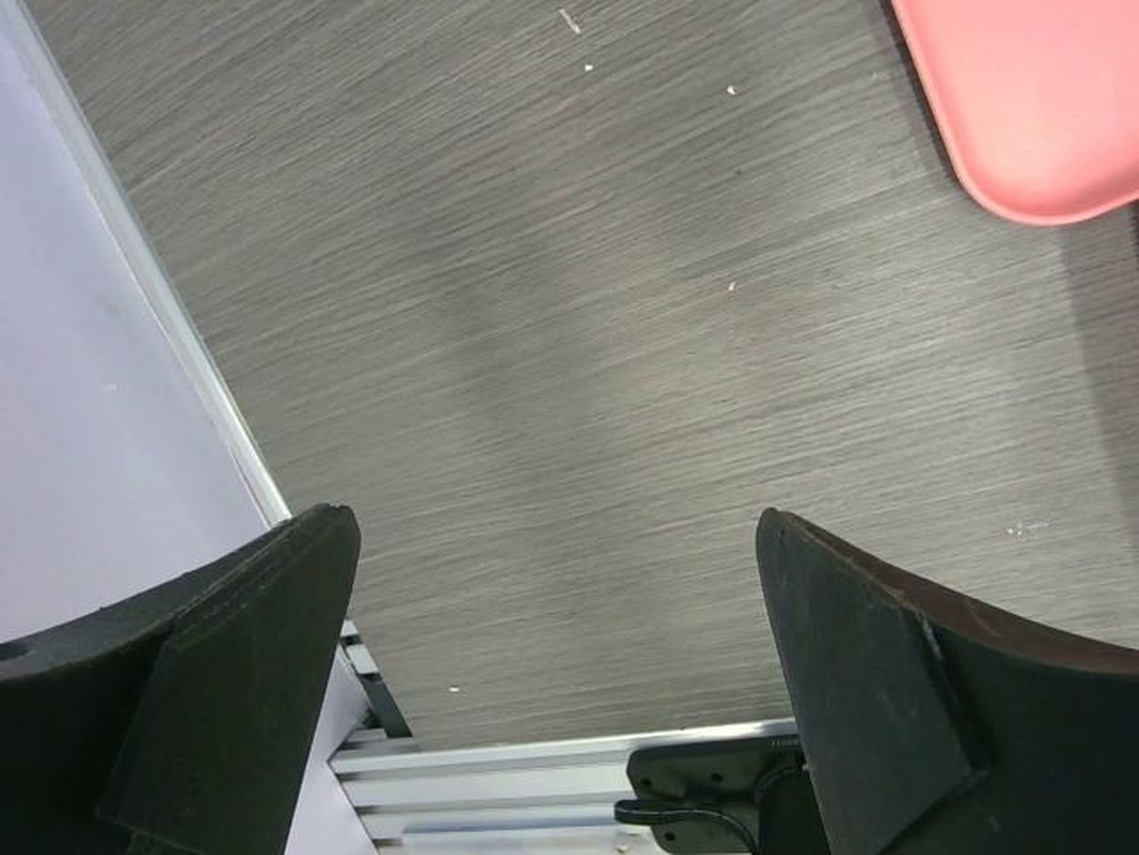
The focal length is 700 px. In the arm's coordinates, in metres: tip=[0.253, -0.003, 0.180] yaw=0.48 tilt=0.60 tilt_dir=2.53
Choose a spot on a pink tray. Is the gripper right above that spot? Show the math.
Pink tray: pixel (1029, 81)
Going straight down, the gripper lands at: (674, 346)
Error right in the image ≈ 0.113 m
Error up in the image ≈ 0.099 m
Image right, in the arm's axes = (cos(yaw), sin(yaw)) = (cos(0.48), sin(0.48)) = (0.887, 0.462)
Image up, in the arm's axes = (-sin(yaw), cos(yaw)) = (-0.462, 0.887)
Move = error right * image right + error up * image up = 0.113 * (0.887, 0.462) + 0.099 * (-0.462, 0.887) = (0.054, 0.140) m
Target = tip + move = (0.253, -0.003) + (0.054, 0.140) = (0.307, 0.137) m
Length of the move = sqrt(0.054^2 + 0.140^2) = 0.150 m
Lined up (within 0.02 m)? 0.150 >= 0.02, so no
